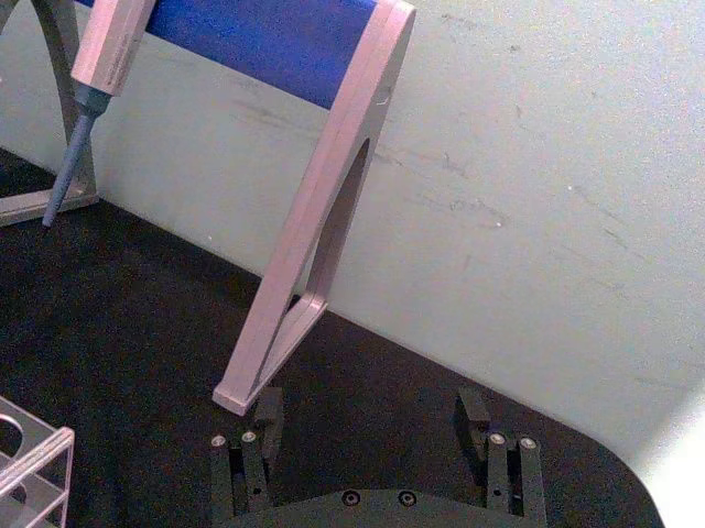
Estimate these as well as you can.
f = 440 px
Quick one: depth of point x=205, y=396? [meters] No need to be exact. 0.30 m
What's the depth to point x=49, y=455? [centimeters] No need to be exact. 16 cm
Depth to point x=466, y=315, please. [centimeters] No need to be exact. 42 cm
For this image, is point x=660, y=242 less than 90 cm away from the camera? yes
